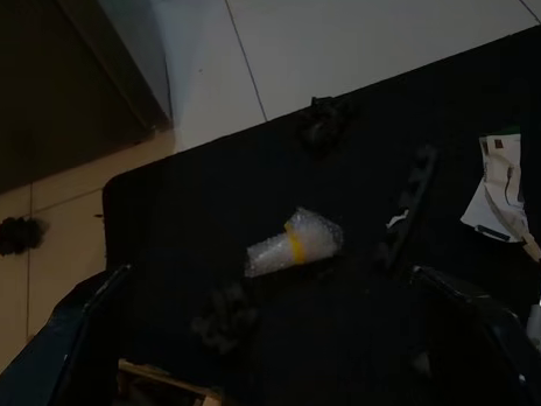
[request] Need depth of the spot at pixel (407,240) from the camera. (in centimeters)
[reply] 61.7 centimeters
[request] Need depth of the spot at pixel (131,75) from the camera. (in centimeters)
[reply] 70.6 centimeters
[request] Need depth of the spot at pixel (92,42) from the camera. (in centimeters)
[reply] 65.3 centimeters
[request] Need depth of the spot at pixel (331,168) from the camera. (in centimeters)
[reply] 70.1 centimeters
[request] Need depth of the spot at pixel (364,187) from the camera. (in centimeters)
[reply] 67.1 centimeters
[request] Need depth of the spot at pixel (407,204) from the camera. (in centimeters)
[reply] 62.7 centimeters
